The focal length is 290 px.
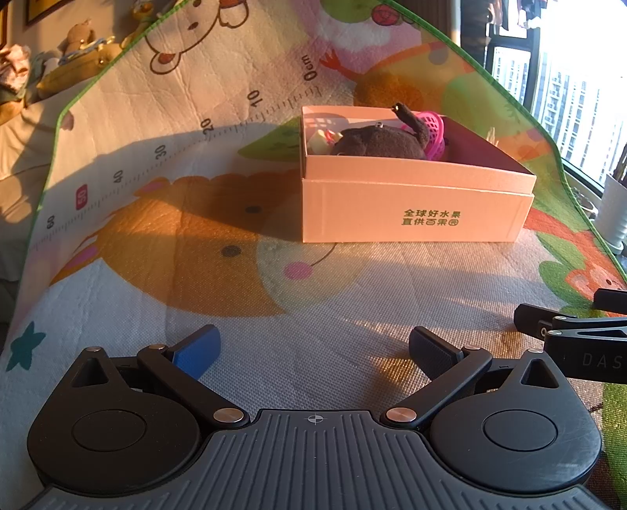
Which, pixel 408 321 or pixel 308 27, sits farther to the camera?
pixel 308 27

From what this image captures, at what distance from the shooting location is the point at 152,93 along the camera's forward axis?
16.96 inches

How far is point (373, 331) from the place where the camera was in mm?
162

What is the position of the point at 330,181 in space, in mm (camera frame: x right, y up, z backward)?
(10, 51, -190)

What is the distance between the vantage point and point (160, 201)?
10.20 inches

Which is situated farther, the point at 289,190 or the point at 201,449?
the point at 289,190

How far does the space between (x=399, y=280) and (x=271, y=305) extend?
86 millimetres

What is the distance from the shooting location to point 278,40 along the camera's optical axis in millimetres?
382

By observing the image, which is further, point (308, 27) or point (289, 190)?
point (308, 27)

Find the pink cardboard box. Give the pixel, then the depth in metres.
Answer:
[411,211], 0.206 metres

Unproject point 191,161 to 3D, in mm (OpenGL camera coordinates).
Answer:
(-162, 129, -350)

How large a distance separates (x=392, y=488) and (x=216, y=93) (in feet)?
1.800

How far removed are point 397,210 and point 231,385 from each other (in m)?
0.159

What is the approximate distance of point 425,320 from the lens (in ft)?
0.546

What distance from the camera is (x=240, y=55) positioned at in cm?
40.0

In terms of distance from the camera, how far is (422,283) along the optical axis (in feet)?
0.625

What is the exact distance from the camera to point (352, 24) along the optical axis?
0.343 metres

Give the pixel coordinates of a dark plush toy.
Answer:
[376,143]

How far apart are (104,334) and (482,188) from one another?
0.283 metres
